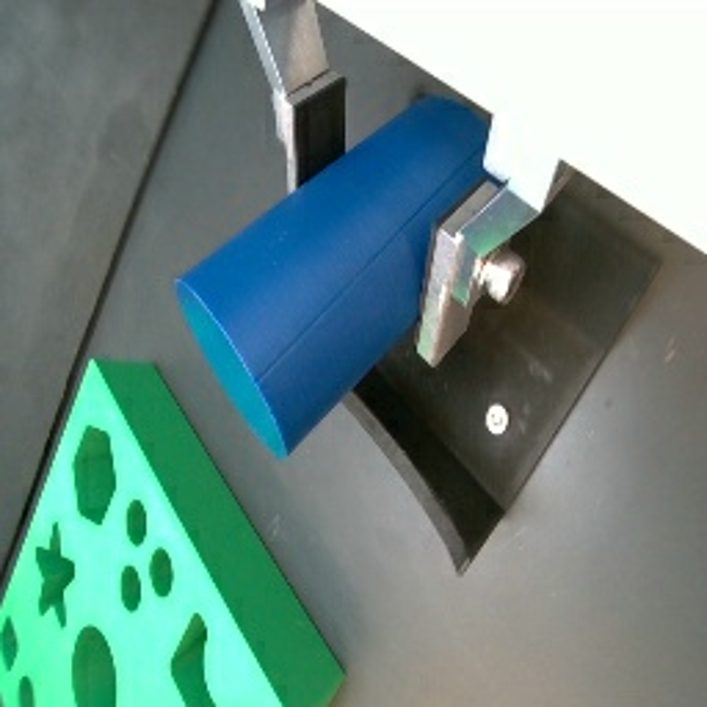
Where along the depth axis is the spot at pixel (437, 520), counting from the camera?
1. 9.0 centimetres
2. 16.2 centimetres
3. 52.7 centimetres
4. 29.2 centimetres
2
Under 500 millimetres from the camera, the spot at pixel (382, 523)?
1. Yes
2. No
1
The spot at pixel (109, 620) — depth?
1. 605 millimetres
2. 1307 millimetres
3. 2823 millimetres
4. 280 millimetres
4
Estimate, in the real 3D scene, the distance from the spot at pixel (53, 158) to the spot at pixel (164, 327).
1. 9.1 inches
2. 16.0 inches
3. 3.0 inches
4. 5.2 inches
4
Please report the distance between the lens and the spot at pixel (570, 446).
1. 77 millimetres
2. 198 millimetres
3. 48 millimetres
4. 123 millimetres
2
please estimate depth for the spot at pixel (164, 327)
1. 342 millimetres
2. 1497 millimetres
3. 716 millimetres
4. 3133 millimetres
1
